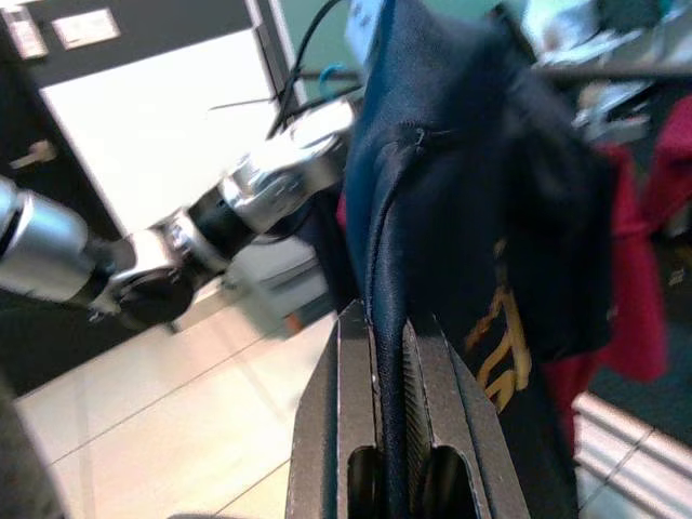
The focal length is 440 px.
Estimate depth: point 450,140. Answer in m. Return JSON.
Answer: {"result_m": 0.125}
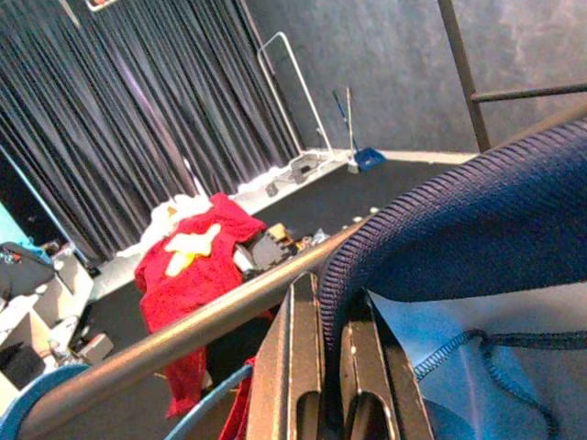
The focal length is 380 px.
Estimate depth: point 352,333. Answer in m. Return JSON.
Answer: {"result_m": 0.073}
